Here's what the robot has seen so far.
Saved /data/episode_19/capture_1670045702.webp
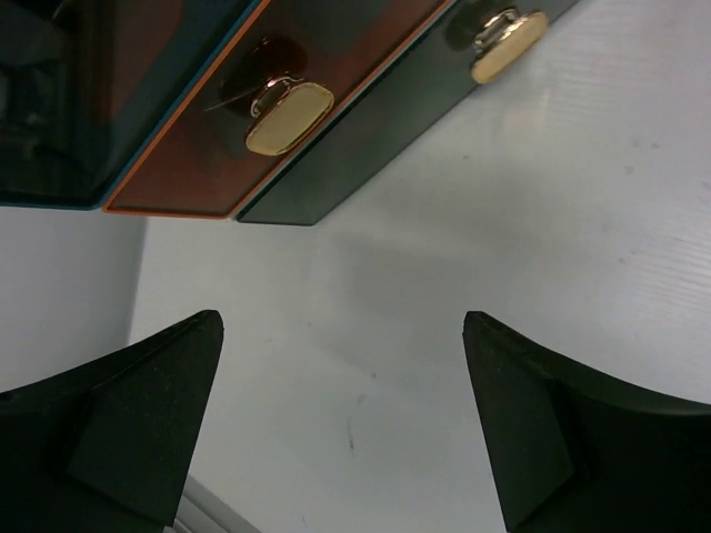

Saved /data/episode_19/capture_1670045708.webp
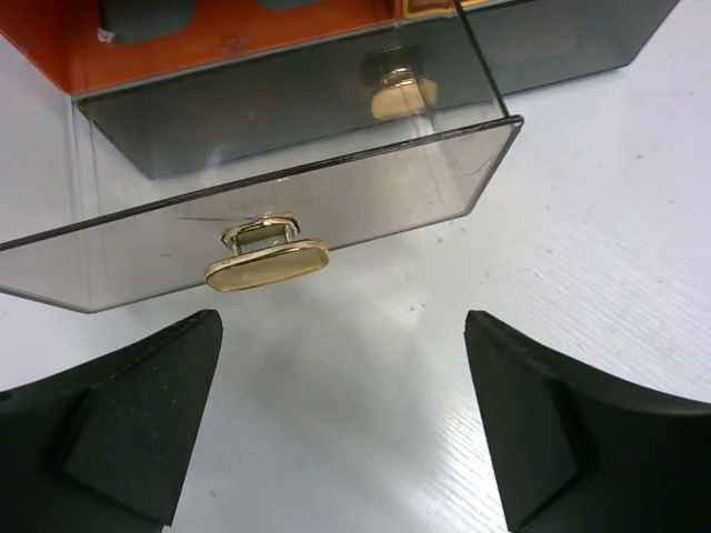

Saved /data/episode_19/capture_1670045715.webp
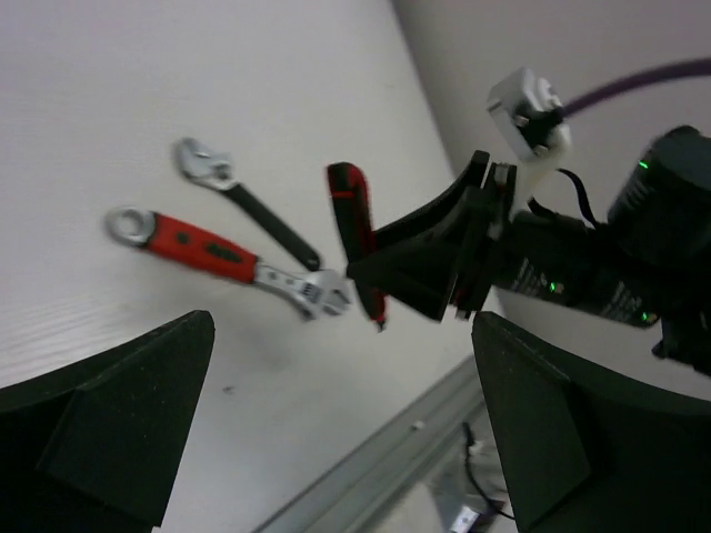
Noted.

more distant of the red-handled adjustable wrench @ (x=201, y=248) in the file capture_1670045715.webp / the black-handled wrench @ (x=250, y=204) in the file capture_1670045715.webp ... the black-handled wrench
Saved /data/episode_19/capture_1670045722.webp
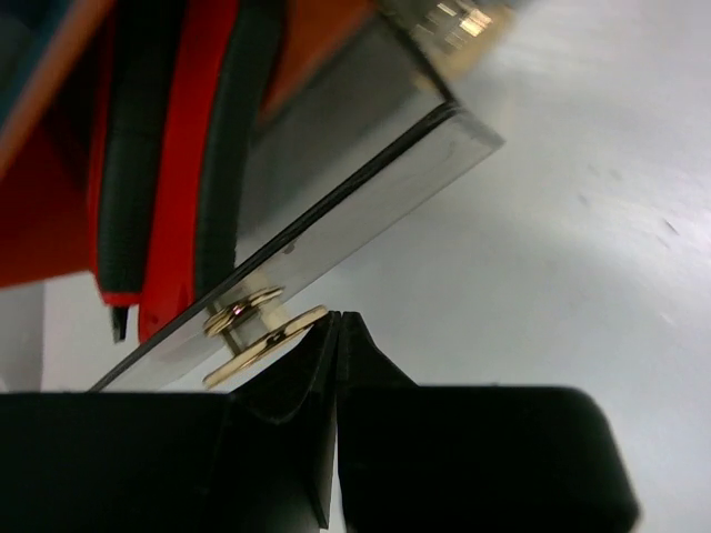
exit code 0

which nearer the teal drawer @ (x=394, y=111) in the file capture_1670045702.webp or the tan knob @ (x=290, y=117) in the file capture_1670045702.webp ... the tan knob
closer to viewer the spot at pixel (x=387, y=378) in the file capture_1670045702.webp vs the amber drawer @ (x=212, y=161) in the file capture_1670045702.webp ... the amber drawer @ (x=212, y=161) in the file capture_1670045702.webp
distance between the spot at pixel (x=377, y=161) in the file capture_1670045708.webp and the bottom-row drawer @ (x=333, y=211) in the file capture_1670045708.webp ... 3cm
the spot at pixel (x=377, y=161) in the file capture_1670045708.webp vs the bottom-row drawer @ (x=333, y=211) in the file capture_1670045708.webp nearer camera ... the spot at pixel (x=377, y=161) in the file capture_1670045708.webp
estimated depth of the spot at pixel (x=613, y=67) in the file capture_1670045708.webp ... 28cm
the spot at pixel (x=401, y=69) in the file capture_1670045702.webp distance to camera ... 19cm
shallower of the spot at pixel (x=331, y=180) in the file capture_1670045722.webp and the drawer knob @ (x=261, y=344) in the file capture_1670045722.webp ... the drawer knob @ (x=261, y=344) in the file capture_1670045722.webp
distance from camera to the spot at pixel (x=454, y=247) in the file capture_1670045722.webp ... 22cm
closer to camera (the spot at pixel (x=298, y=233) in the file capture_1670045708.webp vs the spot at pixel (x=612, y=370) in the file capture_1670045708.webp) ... the spot at pixel (x=298, y=233) in the file capture_1670045708.webp
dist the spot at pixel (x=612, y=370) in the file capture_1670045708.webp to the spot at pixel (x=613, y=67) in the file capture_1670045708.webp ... 20cm
